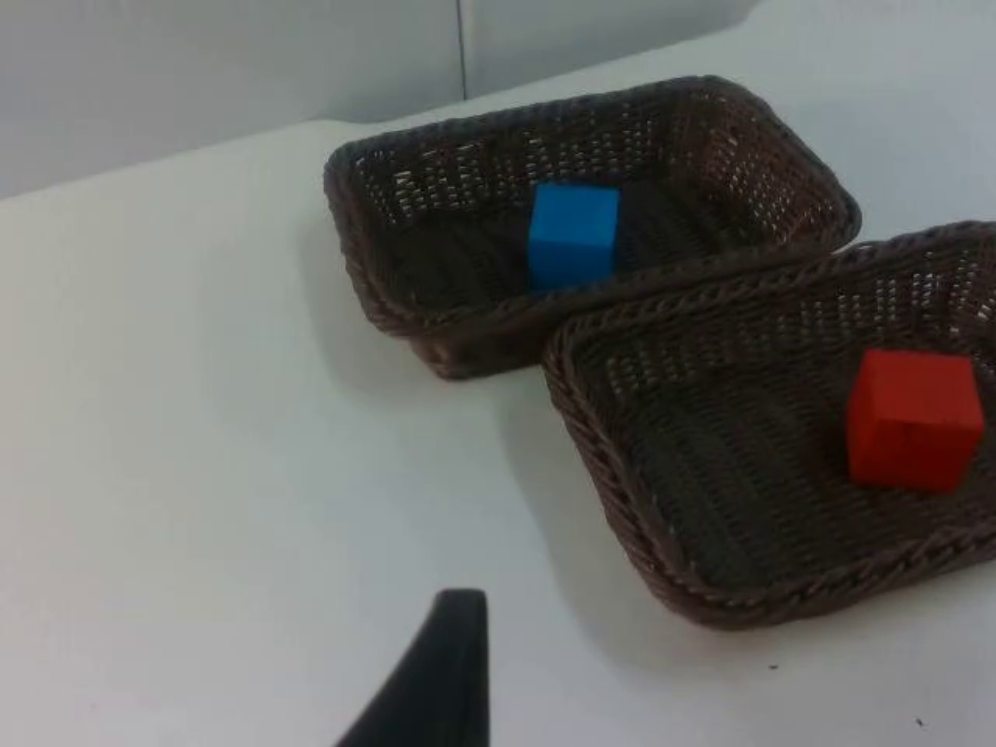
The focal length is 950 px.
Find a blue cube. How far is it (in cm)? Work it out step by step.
Location: (571, 229)
Endpoints: (529, 235), (613, 242)
Apparent size = sqrt((613 - 529)^2 + (242 - 235)^2) = 84 px
Physical size: about 4.8 cm
Depth = focal length * physical size / apparent size = 950 * 4.8 / 84 = 54.3 cm
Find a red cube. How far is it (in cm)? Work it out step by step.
Location: (914, 411)
Endpoints: (908, 487), (922, 354)
Apparent size = sqrt((922 - 908)^2 + (487 - 354)^2) = 134 px
Physical size: about 6.7 cm
Depth = focal length * physical size / apparent size = 950 * 6.7 / 134 = 47.5 cm
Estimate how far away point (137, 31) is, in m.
0.67
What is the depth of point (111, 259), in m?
0.65
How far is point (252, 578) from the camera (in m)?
0.47
